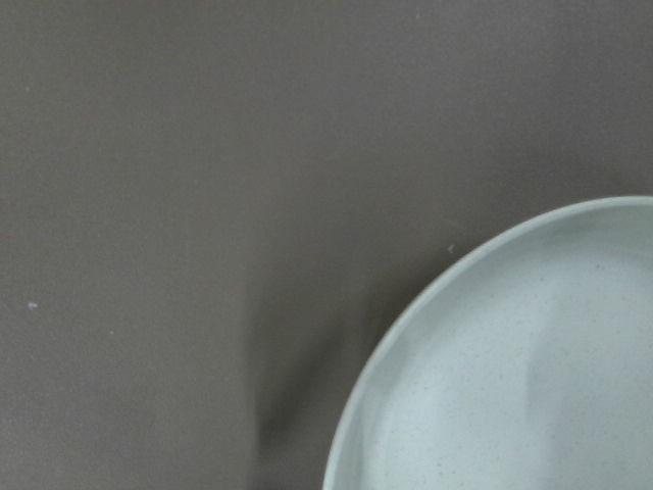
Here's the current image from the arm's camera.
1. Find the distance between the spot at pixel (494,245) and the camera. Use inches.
around 6.5 inches
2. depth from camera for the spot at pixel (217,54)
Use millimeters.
around 145 millimeters
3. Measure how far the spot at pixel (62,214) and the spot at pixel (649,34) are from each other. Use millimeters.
around 212 millimeters
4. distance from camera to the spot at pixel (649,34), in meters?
around 0.173 meters
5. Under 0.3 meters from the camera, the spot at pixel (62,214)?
yes
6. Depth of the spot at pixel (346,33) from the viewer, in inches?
around 6.0 inches
